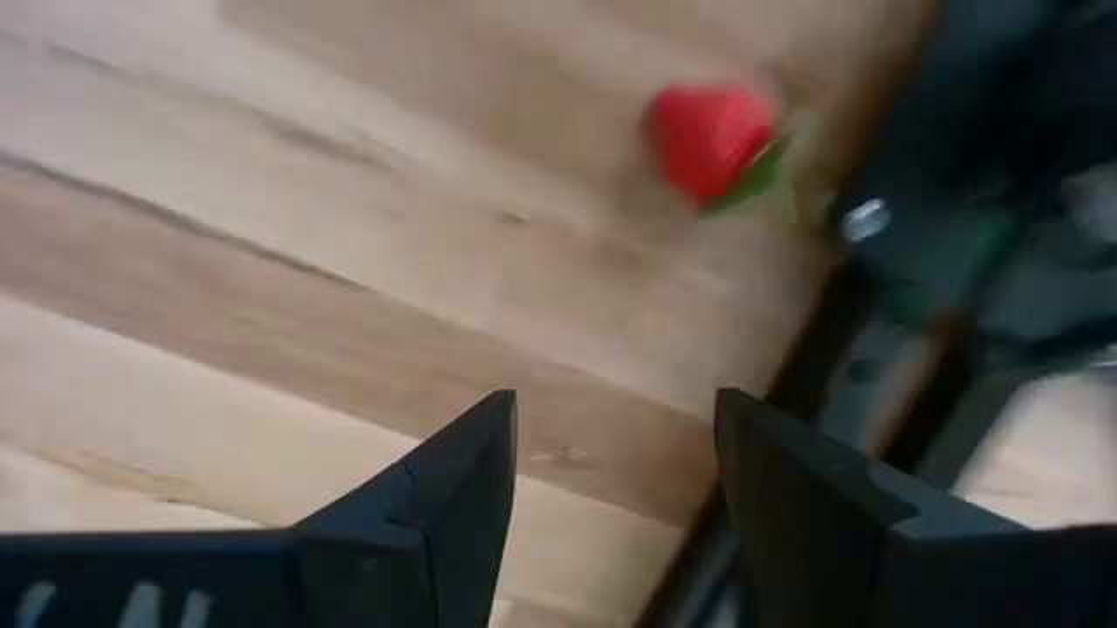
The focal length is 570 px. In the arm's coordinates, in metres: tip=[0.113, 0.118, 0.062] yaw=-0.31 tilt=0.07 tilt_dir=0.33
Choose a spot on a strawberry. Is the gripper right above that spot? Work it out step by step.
Strawberry: at (714, 138)
Going straight down, the gripper lands at: (590, 295)
Gap right in the image: about 0.030 m
Gap up in the image: about 0.051 m
Image right, in the arm's axes = (cos(yaw), sin(yaw)) = (cos(-0.31), sin(-0.31)) = (0.952, -0.305)
Image up, in the arm's axes = (-sin(yaw), cos(yaw)) = (0.305, 0.952)
Move = gap right * image right + gap up * image up = 0.030 * (0.952, -0.305) + 0.051 * (0.305, 0.952) = (0.044, 0.039) m
New position = tip + move = (0.113, 0.118) + (0.044, 0.039) = (0.157, 0.157) m
Length of the move = sqrt(0.044^2 + 0.039^2) = 0.059 m
Lined up (within 0.02 m)? 0.059 >= 0.02, so no
